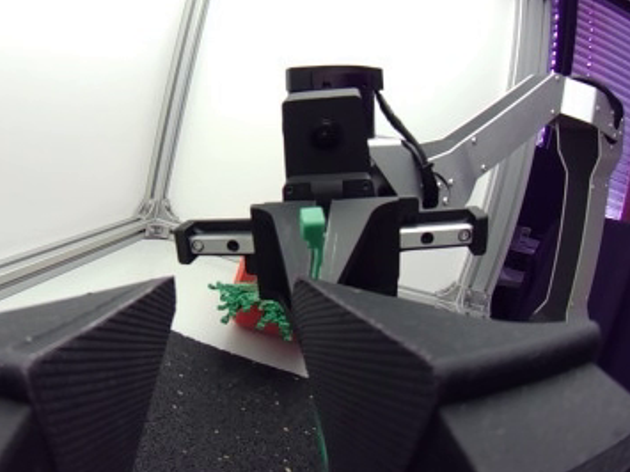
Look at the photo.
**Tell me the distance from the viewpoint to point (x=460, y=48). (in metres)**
around 0.743 m

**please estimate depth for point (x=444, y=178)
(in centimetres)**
around 30.5 cm

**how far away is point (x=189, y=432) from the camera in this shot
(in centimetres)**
around 33.5 cm

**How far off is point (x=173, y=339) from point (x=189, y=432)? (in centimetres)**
around 16.4 cm

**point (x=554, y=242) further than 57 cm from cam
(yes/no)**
yes

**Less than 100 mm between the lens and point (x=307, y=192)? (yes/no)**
no

